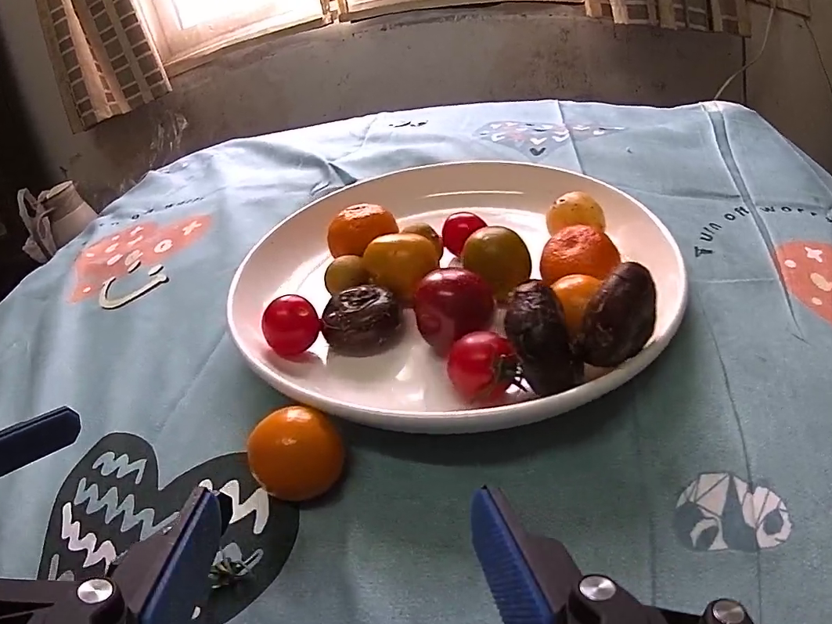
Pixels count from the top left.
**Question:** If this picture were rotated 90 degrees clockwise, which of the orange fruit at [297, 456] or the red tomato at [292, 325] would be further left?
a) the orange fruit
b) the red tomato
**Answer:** a) the orange fruit

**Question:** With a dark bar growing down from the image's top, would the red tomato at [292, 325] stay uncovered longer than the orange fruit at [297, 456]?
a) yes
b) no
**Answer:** b) no

